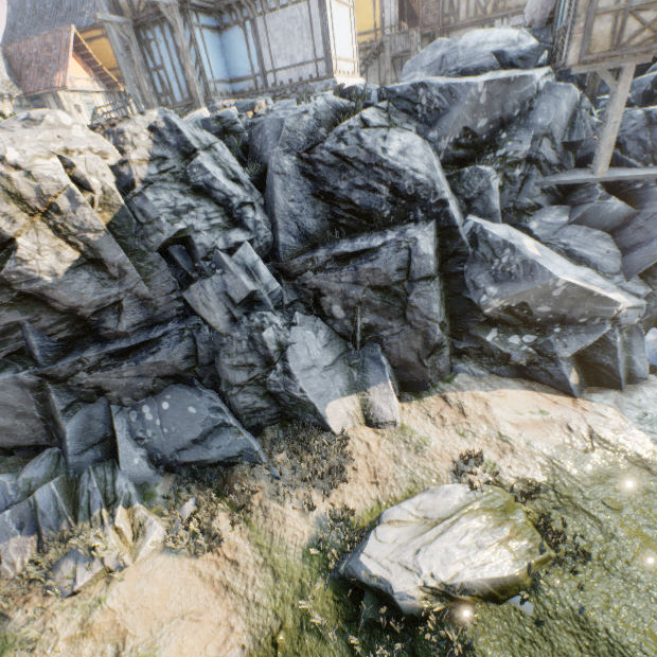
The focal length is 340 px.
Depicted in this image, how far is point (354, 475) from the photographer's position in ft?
26.7

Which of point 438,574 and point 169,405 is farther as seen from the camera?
point 169,405

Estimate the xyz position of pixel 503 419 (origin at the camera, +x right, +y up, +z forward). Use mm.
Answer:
(4908, -2545, 9436)

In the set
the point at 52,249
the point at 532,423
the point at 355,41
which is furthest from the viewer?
the point at 355,41

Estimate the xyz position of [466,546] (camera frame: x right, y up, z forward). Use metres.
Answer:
(2.69, -4.24, 6.54)

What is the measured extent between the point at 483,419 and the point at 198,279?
27.3 ft

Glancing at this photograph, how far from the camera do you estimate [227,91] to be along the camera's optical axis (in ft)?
49.7

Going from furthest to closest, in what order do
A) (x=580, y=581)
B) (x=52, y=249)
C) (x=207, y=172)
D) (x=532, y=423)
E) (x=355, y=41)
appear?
(x=355, y=41), (x=532, y=423), (x=207, y=172), (x=52, y=249), (x=580, y=581)

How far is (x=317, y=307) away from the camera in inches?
379

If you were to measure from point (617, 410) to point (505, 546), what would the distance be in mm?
6368

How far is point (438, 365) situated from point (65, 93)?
1071 inches

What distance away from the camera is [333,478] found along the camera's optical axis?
26.2 ft

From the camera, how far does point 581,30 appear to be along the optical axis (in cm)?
912

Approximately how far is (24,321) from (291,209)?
6760mm

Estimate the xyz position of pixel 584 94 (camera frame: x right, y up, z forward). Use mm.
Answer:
(9427, 8596, 12523)

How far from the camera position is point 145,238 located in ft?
25.2

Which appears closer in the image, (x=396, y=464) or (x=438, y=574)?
(x=438, y=574)

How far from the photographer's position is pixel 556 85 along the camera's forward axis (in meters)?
10.9

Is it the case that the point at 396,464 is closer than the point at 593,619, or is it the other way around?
the point at 593,619

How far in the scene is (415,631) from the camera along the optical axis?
5.84 meters

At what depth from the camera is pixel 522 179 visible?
1126 cm

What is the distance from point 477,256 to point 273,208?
19.3 ft

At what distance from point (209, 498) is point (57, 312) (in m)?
5.51
